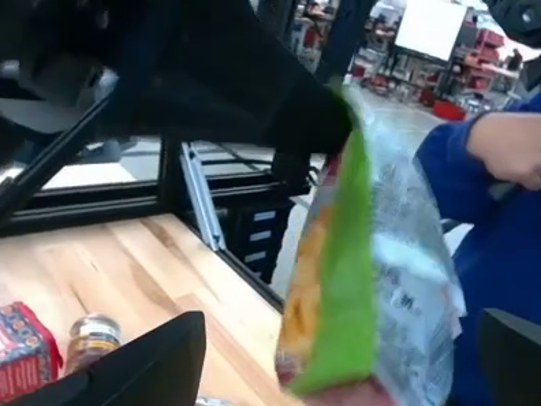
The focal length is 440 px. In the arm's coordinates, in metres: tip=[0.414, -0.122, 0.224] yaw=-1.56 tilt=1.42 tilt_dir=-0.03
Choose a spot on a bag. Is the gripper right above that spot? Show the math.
Bag: pixel (375, 302)
Going straight down, the gripper lands at: (342, 327)
Error right in the picture ≈ 0.003 m
Error up in the picture ≈ -0.009 m (measured in the arm's xy plane; from this camera angle, the point appears above the landing spot)
Picture right, in the arm's axes = (cos(yaw), sin(yaw)) = (cos(-1.56), sin(-1.56)) = (0.011, -1.000)
Picture up, in the arm's axes = (-sin(yaw), cos(yaw)) = (1.000, 0.011)
Move = error right · picture right + error up · picture up = 0.003 · (0.011, -1.000) + (-0.009) · (1.000, 0.011) = (-0.009, -0.003) m
Goal = tip + move = (0.414, -0.122) + (-0.009, -0.003) = (0.405, -0.125) m
Distance to move = √((-0.009)² + (-0.003)²) = 0.009 m
Lined up (within 0.02 m)? 0.009 < 0.02, so yes
